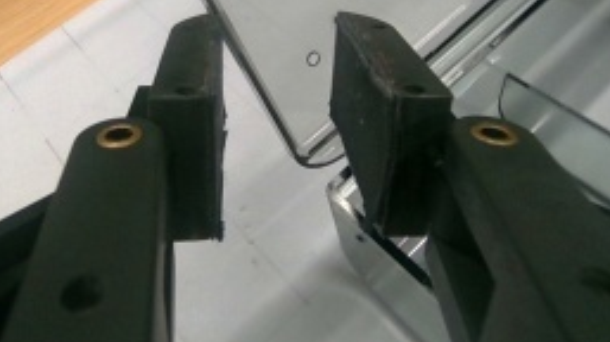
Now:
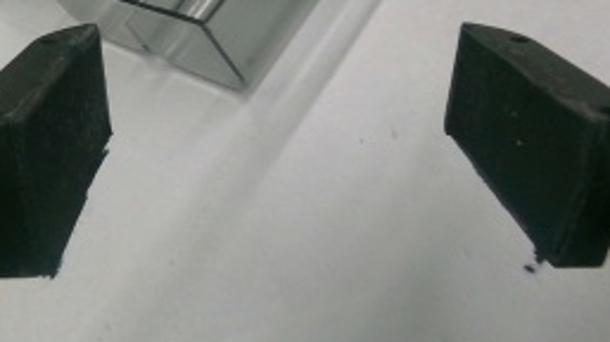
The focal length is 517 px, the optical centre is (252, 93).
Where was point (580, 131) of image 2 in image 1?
on the gripper
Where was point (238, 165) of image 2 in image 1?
out of view
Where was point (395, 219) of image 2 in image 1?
out of view
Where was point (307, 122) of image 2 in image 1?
out of view
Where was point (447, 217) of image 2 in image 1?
out of view
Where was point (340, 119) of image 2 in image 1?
out of view
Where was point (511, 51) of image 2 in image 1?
on the gripper
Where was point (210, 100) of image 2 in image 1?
out of view
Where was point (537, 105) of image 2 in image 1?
on the gripper
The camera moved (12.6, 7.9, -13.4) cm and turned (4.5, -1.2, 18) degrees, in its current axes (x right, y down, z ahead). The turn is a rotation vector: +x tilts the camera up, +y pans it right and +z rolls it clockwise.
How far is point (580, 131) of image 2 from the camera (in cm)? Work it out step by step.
In image 1: it moves with the camera, so can't triangulate
Depth ≈ 7.4 cm
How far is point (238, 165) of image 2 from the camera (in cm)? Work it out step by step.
In image 1: out of view, so can't triangulate
Depth ≈ 18.1 cm
